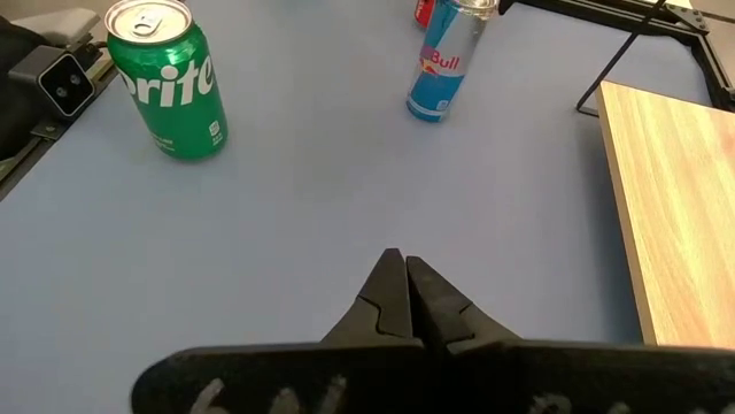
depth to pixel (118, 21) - 251 mm
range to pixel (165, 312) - 274 mm
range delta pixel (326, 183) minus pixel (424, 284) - 273 mm
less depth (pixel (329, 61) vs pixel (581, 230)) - pixel (581, 230)
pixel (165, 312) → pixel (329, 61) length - 326 mm
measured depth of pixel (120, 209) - 311 mm
